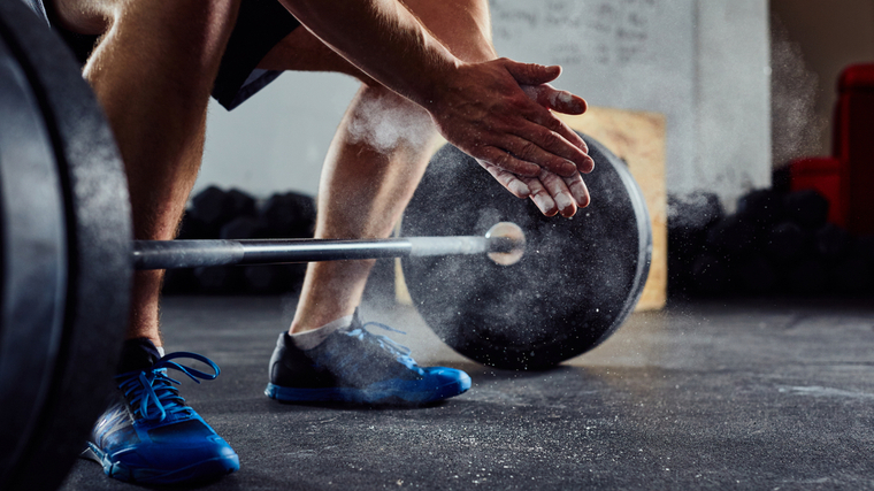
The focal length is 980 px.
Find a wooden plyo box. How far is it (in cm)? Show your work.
Pixel: (643, 167)
Opposite edges: (411, 302), (664, 116)
Apparent span = √((664 - 411)² + (302 - 116)²) = 314 px
Real span ≈ 86.9 cm
Depth = focal length · real span / apparent span = 980 · 86.9 / 314 = 271.2 cm
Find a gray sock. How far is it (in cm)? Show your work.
Pixel: (320, 334)
Opposite edges: (294, 345), (352, 316)
Apparent span = √((352 - 294)² + (345 - 316)²) = 65 px
Real span ≈ 10.0 cm
Depth = focal length · real span / apparent span = 980 · 10.0 / 65 = 150.8 cm
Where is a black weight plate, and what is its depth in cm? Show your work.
Pixel: (549, 271)
Opposite edges: (404, 265), (648, 262)
Apparent span = √((648 - 404)² + (265 - 262)²) = 244 px
Real span ≈ 40.6 cm
Depth = focal length · real span / apparent span = 980 · 40.6 / 244 = 163.1 cm
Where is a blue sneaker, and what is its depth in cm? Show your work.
Pixel: (359, 370)
Opposite edges: (271, 366), (469, 380)
Apparent span = √((469 - 271)² + (380 - 366)²) = 198 px
Real span ≈ 30.4 cm
Depth = focal length · real span / apparent span = 980 · 30.4 / 198 = 150.5 cm
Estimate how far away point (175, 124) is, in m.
1.301
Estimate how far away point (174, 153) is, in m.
1.308
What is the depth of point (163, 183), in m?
1.309
